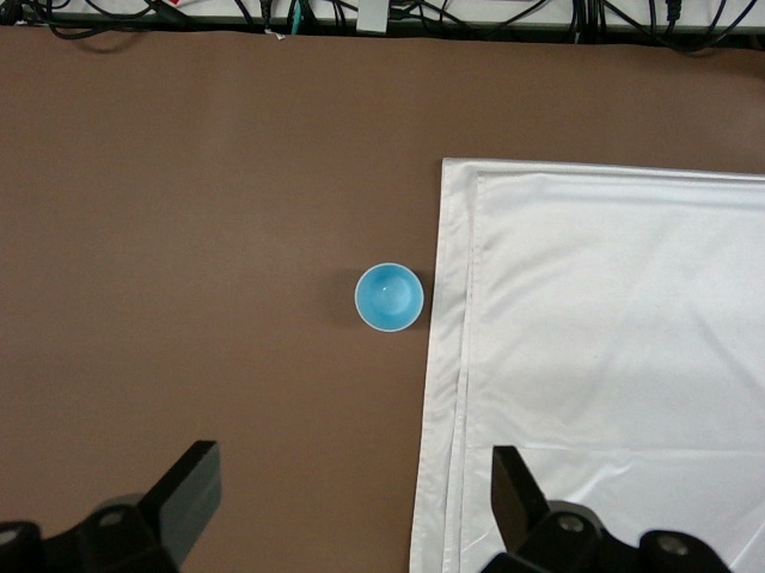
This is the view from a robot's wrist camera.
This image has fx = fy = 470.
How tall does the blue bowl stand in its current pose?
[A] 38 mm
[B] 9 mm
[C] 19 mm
[A]
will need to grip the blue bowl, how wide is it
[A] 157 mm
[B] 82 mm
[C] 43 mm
[B]
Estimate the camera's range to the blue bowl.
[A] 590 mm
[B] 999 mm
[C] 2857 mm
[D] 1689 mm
[A]
